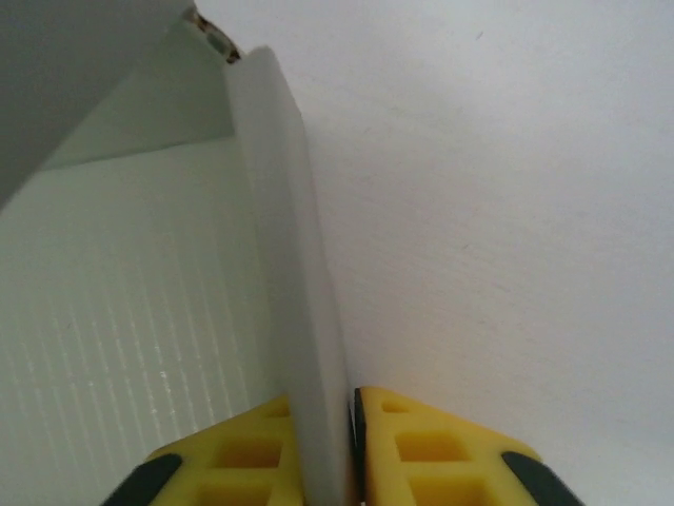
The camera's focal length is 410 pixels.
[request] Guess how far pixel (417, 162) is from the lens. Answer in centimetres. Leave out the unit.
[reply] 8.6
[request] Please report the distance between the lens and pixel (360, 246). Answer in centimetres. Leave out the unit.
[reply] 8.9
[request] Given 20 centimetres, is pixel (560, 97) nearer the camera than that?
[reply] Yep
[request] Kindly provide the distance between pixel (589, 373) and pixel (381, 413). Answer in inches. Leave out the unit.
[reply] 1.9
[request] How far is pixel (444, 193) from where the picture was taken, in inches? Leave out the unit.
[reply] 3.4
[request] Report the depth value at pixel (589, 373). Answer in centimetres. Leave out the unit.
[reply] 8.9
